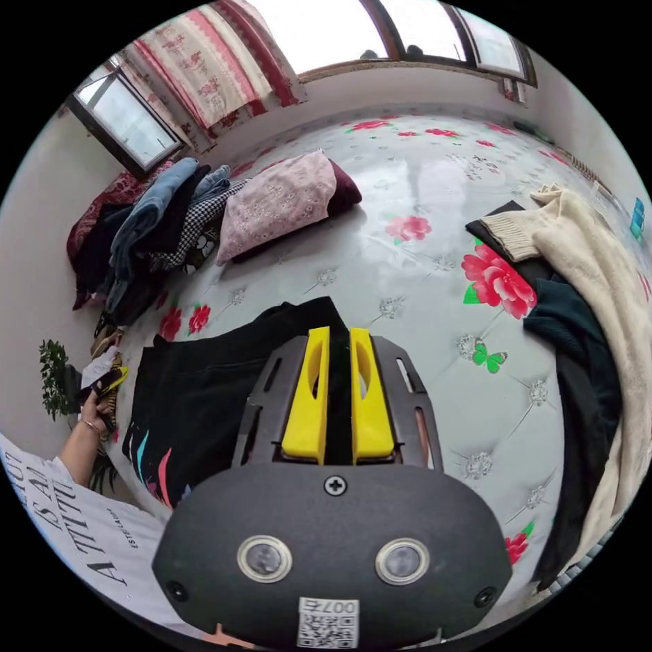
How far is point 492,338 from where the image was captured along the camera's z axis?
0.20 metres

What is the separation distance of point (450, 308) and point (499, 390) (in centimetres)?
12.5

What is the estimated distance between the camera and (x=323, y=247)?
1.173 feet

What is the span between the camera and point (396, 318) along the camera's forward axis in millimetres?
255

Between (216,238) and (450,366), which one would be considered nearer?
(450,366)

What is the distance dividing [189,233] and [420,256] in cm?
55.3

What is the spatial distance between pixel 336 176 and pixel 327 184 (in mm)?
62

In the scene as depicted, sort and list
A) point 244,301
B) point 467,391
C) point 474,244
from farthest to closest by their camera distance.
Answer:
point 244,301
point 474,244
point 467,391

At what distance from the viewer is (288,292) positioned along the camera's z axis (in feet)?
1.12

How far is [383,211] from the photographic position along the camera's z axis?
0.35 m

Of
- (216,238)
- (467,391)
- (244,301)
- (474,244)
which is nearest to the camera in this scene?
(467,391)

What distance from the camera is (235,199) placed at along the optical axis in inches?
16.60

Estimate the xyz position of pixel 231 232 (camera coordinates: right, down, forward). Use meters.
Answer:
(-0.213, -0.211, 0.381)

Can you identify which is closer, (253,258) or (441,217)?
(441,217)

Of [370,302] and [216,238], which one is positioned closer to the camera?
[370,302]

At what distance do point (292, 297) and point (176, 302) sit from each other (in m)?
0.44

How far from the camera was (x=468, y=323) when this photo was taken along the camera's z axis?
0.709ft

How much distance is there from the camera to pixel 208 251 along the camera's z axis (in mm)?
516

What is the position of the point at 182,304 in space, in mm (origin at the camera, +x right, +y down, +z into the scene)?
(-418, -68, 478)

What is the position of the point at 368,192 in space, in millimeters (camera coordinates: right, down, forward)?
(97, -315, 392)

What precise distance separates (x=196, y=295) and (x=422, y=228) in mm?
559

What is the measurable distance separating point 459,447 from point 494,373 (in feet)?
0.32

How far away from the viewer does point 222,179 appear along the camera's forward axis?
0.44 meters
